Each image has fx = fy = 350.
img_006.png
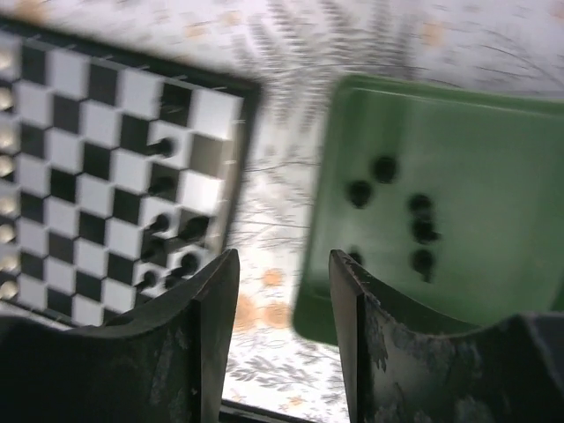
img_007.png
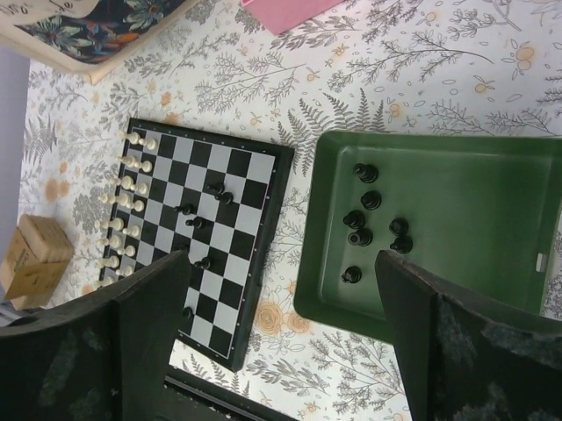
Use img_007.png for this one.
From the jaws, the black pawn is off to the right as seen in the photo.
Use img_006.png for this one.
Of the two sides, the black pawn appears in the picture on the left.
